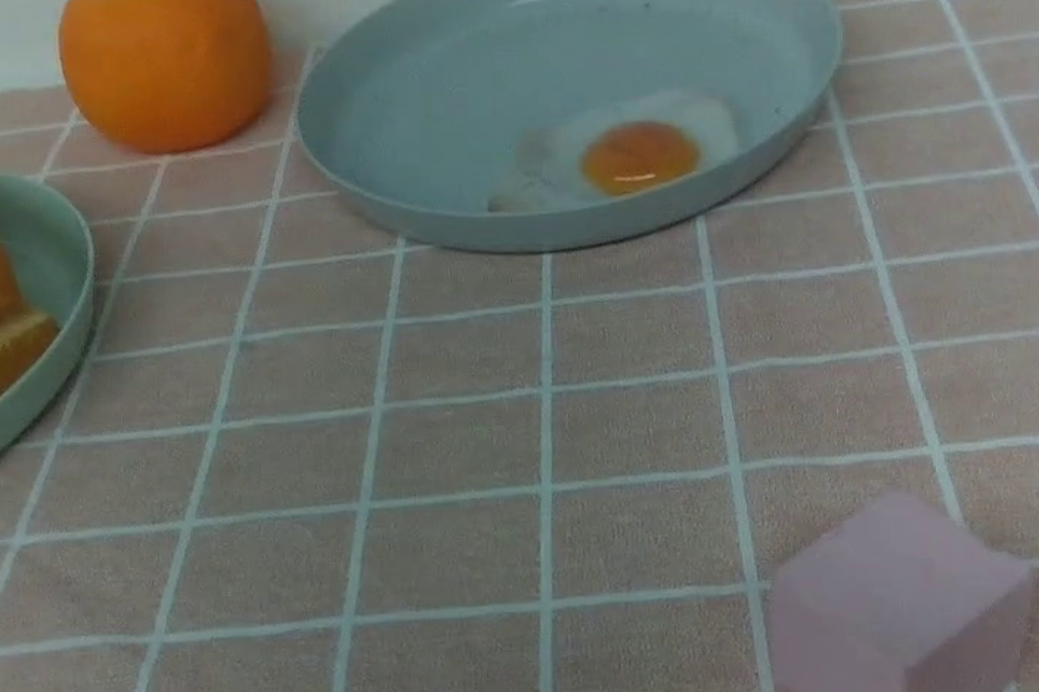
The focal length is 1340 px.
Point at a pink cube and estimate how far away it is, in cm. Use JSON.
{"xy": [893, 618], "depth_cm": 24.6}
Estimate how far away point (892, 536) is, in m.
0.259
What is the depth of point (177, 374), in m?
0.405
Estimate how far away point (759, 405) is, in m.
0.350
